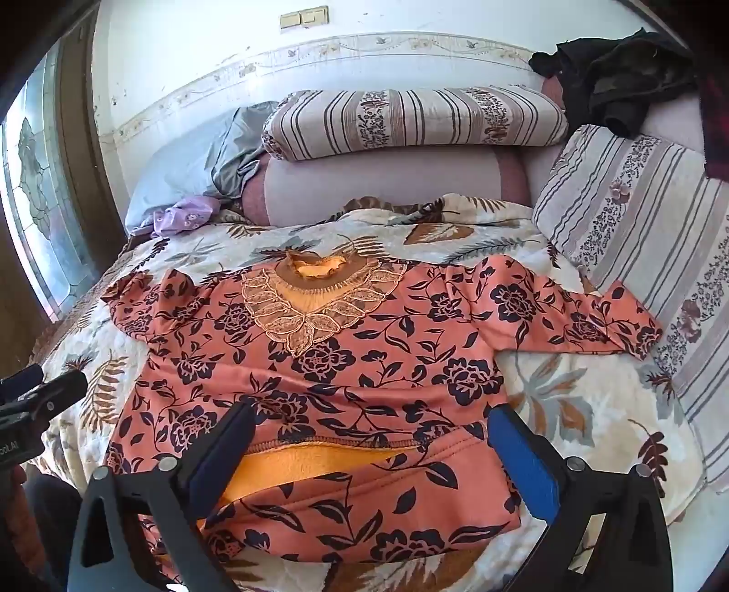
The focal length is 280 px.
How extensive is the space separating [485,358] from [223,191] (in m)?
0.776

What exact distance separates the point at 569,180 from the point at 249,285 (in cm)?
69.2

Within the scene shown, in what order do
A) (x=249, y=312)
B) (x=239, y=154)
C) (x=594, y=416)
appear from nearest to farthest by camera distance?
(x=594, y=416), (x=249, y=312), (x=239, y=154)

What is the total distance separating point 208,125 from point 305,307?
2.816 ft

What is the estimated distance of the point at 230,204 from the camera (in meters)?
0.704

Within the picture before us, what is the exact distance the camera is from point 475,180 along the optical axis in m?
0.602

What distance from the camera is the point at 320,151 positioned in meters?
0.580

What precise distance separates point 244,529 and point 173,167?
1.032 metres

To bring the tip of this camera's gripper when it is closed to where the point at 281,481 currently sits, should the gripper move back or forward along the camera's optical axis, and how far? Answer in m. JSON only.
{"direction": "forward", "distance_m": 0.034}

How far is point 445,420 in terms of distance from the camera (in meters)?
0.243

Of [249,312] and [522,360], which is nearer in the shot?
[522,360]

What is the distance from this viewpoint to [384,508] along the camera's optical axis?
6.34 inches

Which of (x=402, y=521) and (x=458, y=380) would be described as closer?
(x=402, y=521)

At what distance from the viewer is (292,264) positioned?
0.468m

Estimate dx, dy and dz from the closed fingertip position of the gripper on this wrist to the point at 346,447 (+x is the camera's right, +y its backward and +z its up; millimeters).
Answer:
(-18, -73, -62)

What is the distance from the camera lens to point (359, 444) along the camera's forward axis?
21.3 centimetres

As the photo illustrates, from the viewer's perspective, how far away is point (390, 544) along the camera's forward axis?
14.2 cm

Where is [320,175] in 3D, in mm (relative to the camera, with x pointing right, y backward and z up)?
(-117, -630, 361)

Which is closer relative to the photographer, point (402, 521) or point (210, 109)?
point (402, 521)

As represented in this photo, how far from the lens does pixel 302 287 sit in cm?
43.3

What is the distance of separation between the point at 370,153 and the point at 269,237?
0.320 metres

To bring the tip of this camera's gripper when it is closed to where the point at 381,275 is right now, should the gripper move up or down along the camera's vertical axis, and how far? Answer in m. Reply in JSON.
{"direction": "up", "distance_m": 0.106}

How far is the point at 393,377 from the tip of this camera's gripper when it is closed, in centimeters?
16.8

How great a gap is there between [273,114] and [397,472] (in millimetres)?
742

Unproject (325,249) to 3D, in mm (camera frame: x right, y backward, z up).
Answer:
(-82, -536, 139)

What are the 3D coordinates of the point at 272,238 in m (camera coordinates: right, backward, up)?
(-0.223, -0.613, 0.192)

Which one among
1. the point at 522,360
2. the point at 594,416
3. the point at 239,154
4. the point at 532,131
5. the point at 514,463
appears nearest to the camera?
the point at 514,463
